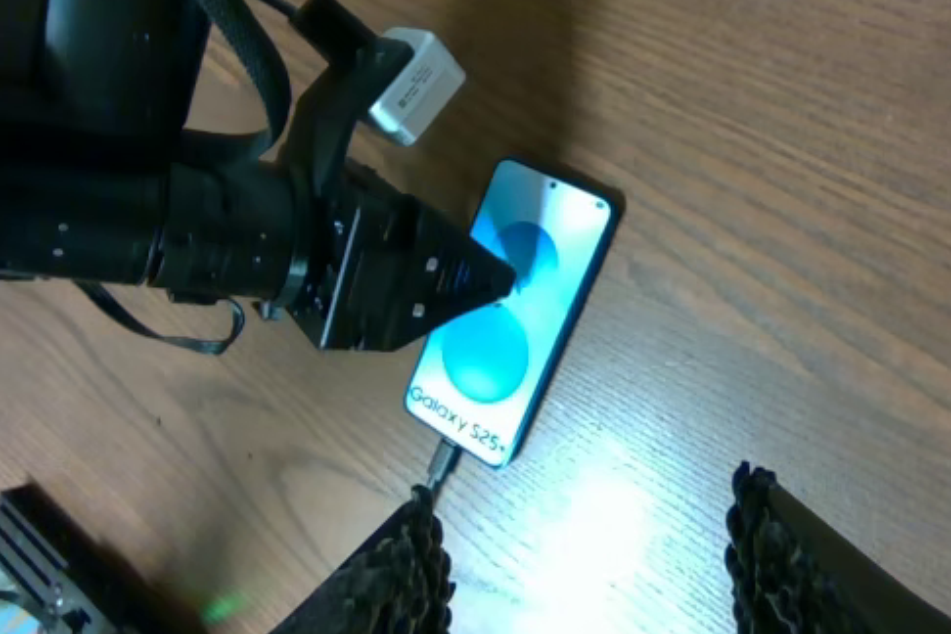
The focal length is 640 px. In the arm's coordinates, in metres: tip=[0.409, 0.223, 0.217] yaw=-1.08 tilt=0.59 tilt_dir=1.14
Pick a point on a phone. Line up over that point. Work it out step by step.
Phone: pixel (546, 216)
Spot straight below the gripper: (744, 398)
Offset right in the picture ≈ -0.099 m
Offset up in the picture ≈ 0.091 m
Picture right, in the arm's axes = (cos(yaw), sin(yaw)) = (cos(-1.08), sin(-1.08)) = (0.471, -0.882)
Picture up, in the arm's axes = (-sin(yaw), cos(yaw)) = (0.882, 0.471)
Move = offset right × picture right + offset up × picture up = -0.099 × (0.471, -0.882) + 0.091 × (0.882, 0.471) = (0.034, 0.130) m
Target = tip + move = (0.409, 0.223) + (0.034, 0.130) = (0.443, 0.353) m
Distance to move = √(0.034² + 0.130²) = 0.134 m
Lined up to begin with (within 0.02 m)? 0.134 ≥ 0.02, so no
